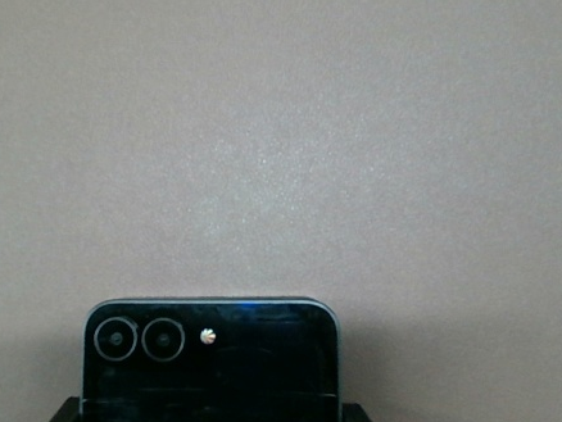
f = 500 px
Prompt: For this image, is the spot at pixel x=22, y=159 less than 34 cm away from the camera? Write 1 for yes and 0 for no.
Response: 1

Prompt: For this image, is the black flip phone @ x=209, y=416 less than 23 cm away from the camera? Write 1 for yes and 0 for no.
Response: 1

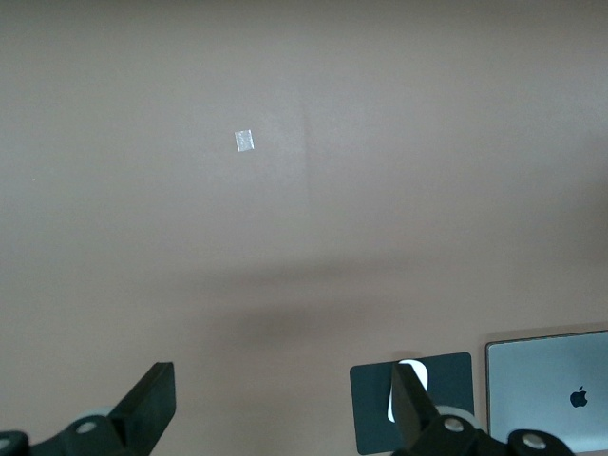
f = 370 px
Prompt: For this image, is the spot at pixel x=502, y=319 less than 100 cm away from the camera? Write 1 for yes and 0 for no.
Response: 1

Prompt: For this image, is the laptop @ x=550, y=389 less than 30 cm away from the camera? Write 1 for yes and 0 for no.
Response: 0

